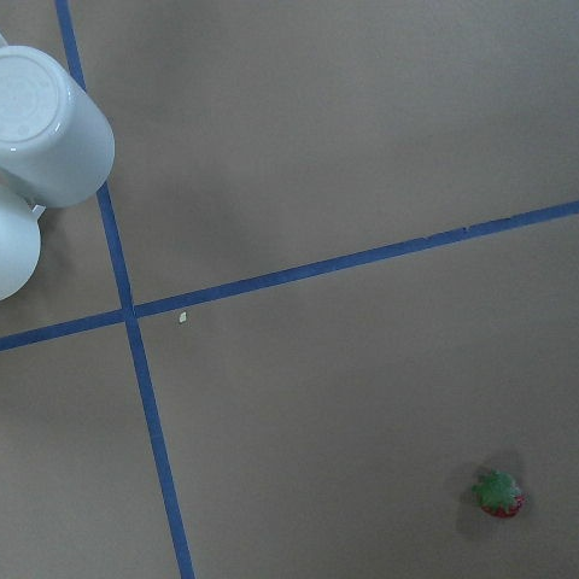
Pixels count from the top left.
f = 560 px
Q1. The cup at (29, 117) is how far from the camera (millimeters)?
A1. approximately 277 mm

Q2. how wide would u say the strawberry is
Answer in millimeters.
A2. approximately 29 mm

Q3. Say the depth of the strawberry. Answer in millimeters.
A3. approximately 388 mm

